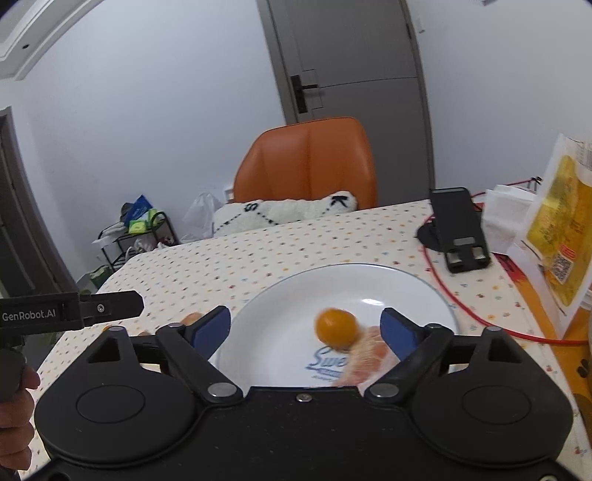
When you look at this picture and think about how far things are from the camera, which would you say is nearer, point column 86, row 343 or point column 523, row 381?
Comparing point column 86, row 343 and point column 523, row 381, the smaller distance from the camera belongs to point column 523, row 381.
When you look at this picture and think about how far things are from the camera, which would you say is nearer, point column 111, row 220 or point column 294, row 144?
Comparing point column 111, row 220 and point column 294, row 144, the smaller distance from the camera belongs to point column 294, row 144.
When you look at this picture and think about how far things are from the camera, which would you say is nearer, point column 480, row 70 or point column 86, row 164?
Comparing point column 480, row 70 and point column 86, row 164, the smaller distance from the camera belongs to point column 480, row 70.
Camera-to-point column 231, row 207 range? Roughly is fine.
In this image, the depth of point column 231, row 207 is roughly 84cm.
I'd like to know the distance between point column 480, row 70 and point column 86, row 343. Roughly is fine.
A straight line from point column 480, row 70 to point column 86, row 343 would be 142cm long.
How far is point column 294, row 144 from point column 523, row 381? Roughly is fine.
The straight-line distance between point column 294, row 144 and point column 523, row 381 is 84cm.
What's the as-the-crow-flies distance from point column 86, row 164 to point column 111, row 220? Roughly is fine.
In the real scene, point column 86, row 164 and point column 111, row 220 are separated by 54cm, point to point.
